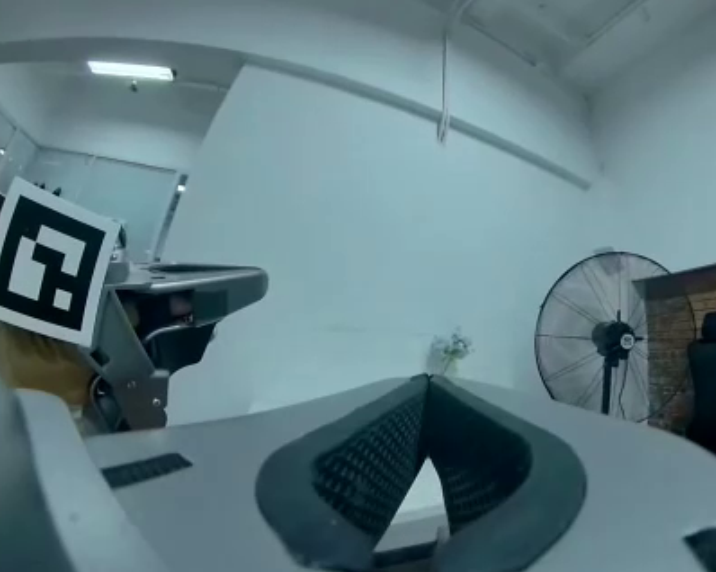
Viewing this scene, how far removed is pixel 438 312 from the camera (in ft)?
3.60

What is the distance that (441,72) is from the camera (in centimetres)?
118.7

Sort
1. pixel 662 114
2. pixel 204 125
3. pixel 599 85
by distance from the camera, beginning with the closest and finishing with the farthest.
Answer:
pixel 662 114 → pixel 599 85 → pixel 204 125

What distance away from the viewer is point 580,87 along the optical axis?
4.472ft

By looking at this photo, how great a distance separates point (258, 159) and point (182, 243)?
0.43 meters

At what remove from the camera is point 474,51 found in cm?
124.7

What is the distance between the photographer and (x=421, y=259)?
43.64 inches

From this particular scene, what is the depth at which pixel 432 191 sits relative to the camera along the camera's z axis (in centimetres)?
115.2

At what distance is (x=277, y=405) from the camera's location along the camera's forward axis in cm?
95.4

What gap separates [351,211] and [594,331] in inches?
47.74

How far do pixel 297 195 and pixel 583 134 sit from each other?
6.901 ft

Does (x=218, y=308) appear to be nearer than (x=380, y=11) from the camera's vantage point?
Yes

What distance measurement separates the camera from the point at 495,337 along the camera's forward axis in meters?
1.13

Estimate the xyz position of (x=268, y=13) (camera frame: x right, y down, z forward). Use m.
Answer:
(-0.582, -1.391, 1.049)

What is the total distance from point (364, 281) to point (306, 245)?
0.26 m

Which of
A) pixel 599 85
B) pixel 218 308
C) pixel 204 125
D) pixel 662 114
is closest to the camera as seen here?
pixel 218 308

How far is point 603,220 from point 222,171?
223.1 cm

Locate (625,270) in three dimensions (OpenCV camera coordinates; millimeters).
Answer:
(1180, -28, 843)

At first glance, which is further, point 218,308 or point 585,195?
point 585,195

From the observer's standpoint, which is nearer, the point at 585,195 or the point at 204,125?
the point at 585,195

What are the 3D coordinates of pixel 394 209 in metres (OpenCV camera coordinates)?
(0.148, -0.322, 1.109)

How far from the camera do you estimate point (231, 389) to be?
3.071 feet

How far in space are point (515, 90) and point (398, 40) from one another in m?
0.83
